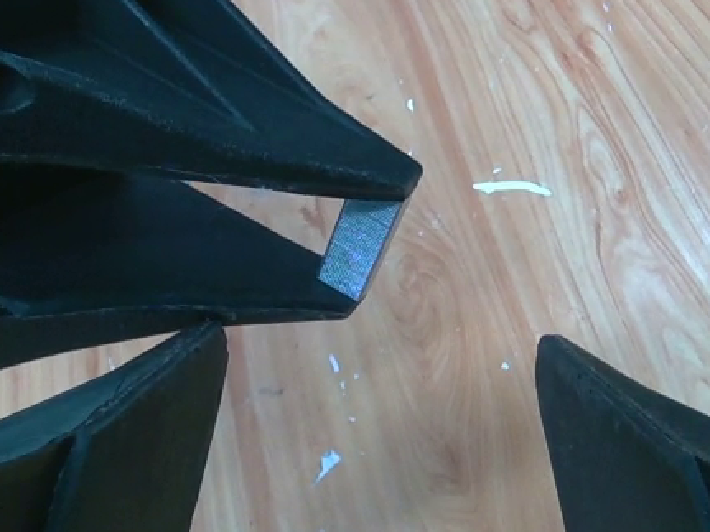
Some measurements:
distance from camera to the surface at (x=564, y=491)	5 inches
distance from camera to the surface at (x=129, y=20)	5 inches
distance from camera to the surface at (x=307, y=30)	14 inches
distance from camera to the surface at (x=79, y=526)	3 inches
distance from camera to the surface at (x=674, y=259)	9 inches
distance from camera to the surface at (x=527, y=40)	11 inches
